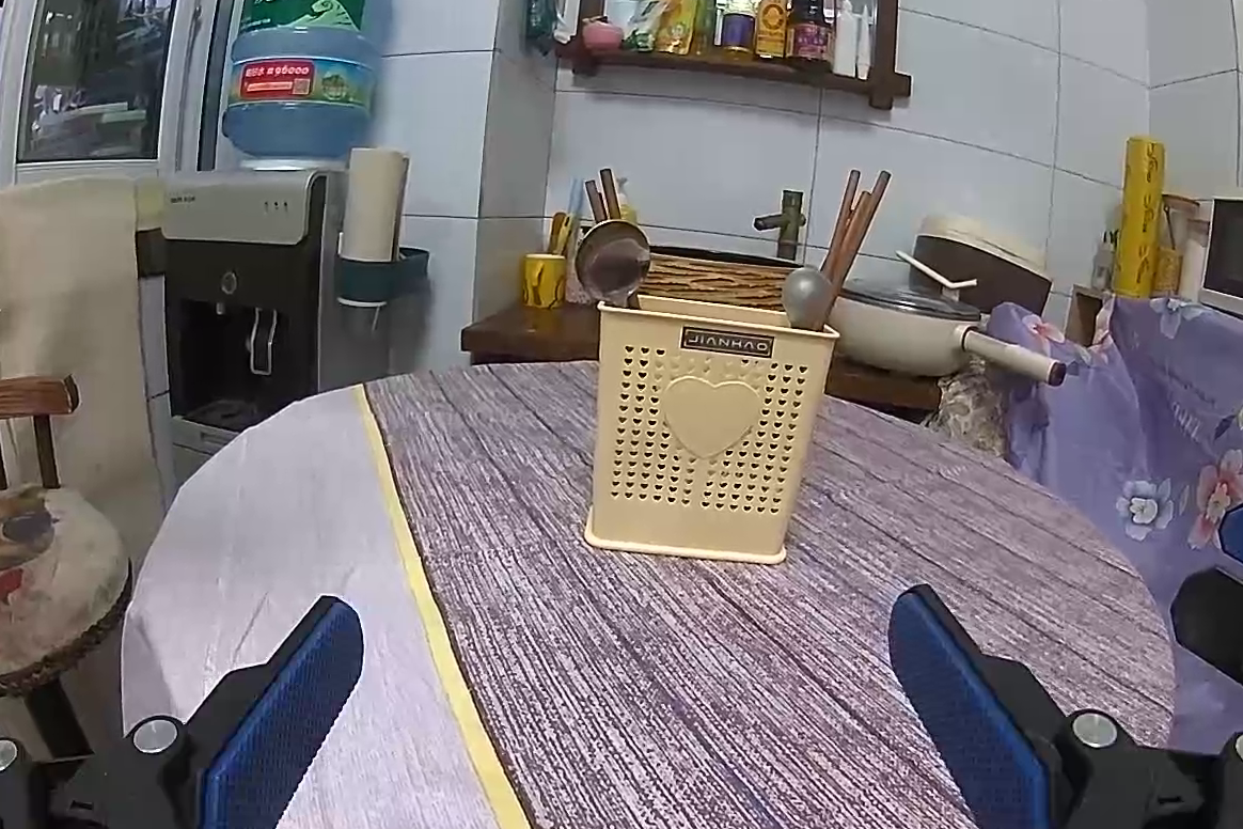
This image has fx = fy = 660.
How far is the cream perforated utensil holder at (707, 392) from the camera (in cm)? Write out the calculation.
Actual span ≈ 12.9 cm
Opposite edges: (597, 418), (809, 440)
Apparent span = √((809 − 597)² + (440 − 418)²) = 213 px
Distance = focal length × actual span / apparent span = 660 × 12.9 / 213 = 40.0 cm
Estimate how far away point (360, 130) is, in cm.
95.8
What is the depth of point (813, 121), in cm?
129.4
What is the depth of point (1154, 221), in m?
1.01
